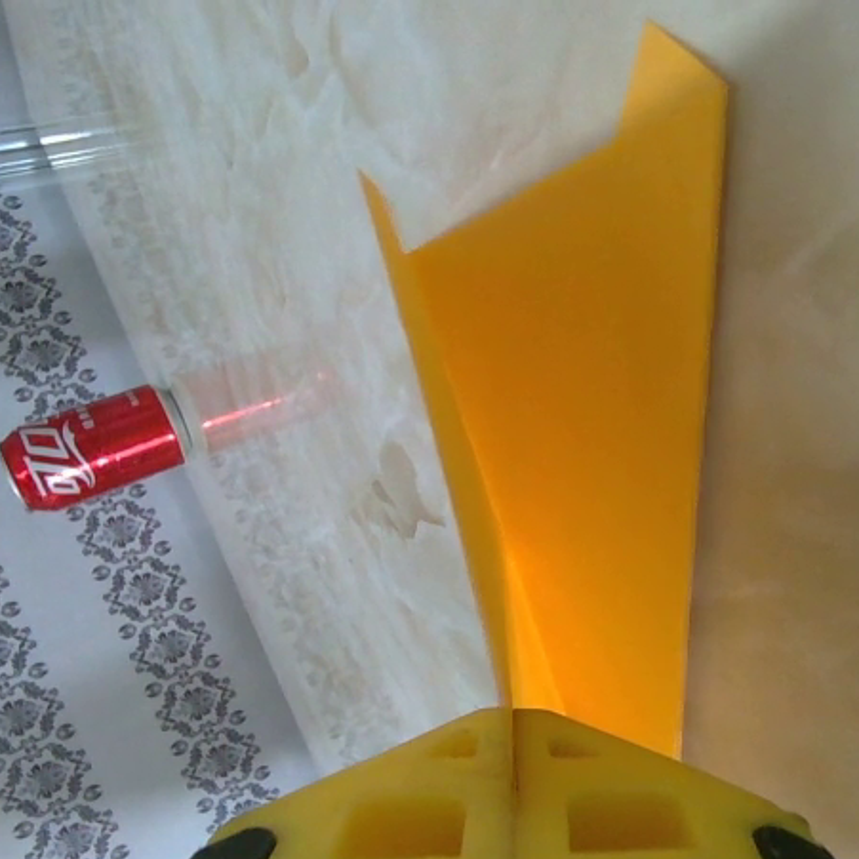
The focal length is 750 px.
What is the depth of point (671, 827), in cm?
6.8
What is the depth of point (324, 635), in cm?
40.1
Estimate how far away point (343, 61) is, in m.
0.147
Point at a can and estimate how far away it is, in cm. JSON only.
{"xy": [99, 446], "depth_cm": 51.5}
